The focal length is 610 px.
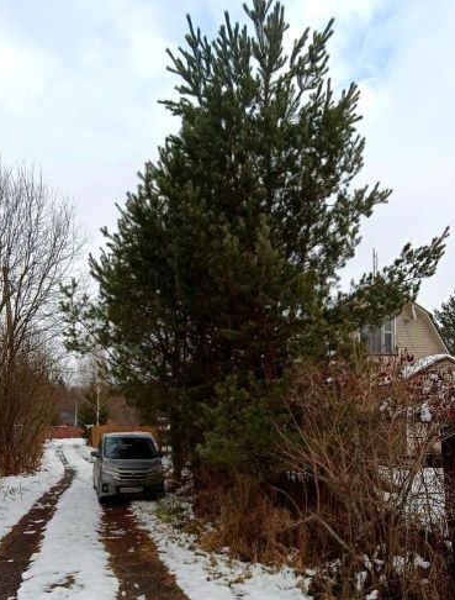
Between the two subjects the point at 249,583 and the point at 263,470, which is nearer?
the point at 249,583

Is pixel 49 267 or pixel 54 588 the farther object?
pixel 49 267

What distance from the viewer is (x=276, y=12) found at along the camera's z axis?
9.87 metres

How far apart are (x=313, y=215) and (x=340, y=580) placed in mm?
5377

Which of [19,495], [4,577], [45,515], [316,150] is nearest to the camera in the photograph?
[4,577]

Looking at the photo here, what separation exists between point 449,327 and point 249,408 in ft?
127

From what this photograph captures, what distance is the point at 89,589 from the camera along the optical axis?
699 cm

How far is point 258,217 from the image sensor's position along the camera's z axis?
946 cm

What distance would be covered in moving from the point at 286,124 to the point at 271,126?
36cm

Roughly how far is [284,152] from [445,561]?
607 cm

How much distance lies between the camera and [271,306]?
902 cm

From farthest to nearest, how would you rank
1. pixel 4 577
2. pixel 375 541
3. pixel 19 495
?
pixel 19 495 → pixel 4 577 → pixel 375 541

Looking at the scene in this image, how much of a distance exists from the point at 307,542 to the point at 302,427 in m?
1.36

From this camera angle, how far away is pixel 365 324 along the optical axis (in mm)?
9442

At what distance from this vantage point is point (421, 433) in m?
6.33

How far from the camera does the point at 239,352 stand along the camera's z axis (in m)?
10.0

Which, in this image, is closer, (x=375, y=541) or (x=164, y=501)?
(x=375, y=541)

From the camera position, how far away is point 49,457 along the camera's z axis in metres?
37.9

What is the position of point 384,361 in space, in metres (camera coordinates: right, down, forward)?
(1.80, 0.70, 7.11)

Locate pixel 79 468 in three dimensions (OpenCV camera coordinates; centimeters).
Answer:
(-713, 808, 3010)

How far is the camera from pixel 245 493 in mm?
9440

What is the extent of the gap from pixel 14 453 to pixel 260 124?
60.6ft

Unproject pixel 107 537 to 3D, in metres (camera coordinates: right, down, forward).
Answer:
(-2.00, 3.97, 10.52)
